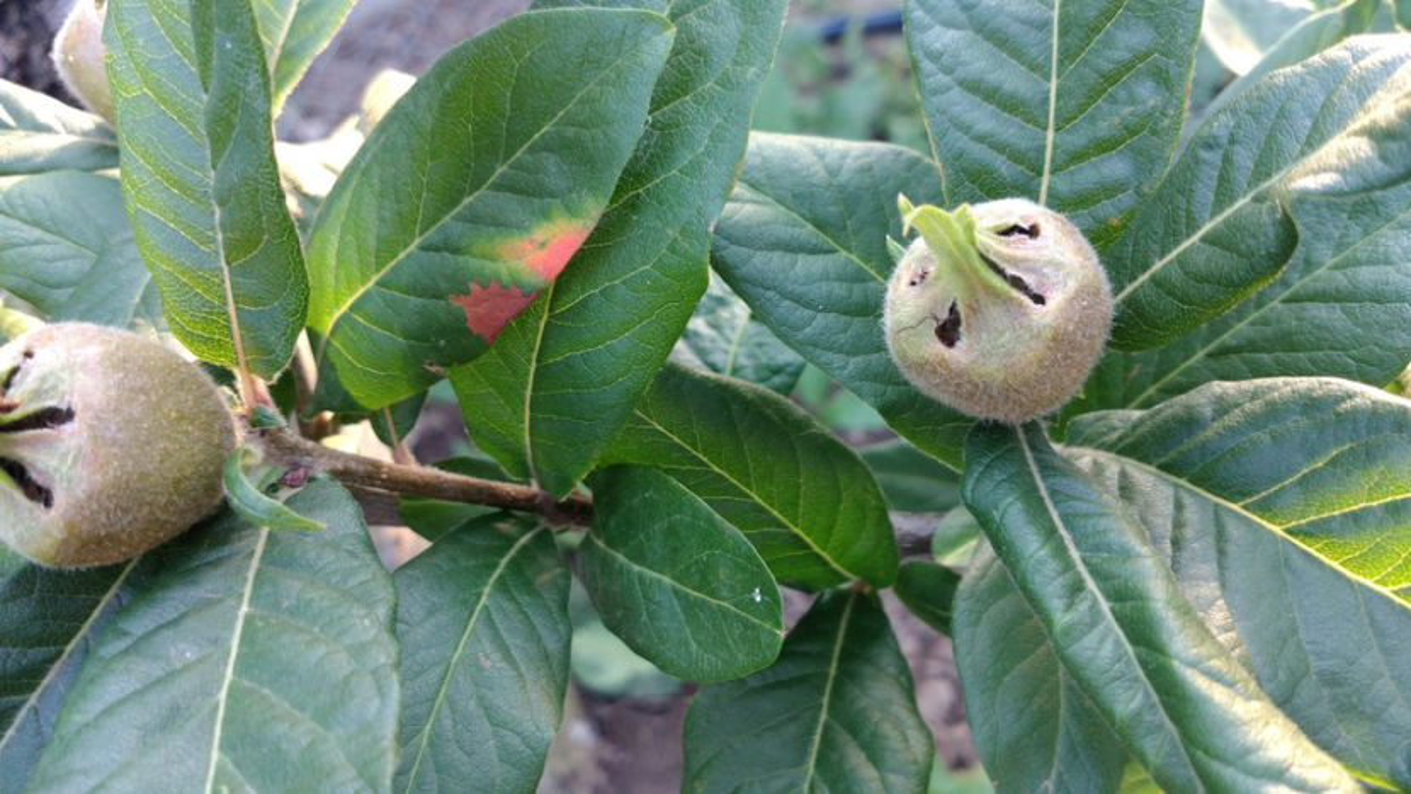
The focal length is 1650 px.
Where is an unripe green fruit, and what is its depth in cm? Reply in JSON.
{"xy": [997, 308], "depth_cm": 24.8}
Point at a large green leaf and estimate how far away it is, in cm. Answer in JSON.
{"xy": [476, 192], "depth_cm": 26.4}
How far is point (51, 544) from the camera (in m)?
0.242
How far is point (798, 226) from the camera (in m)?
0.297
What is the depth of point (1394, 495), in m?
0.262
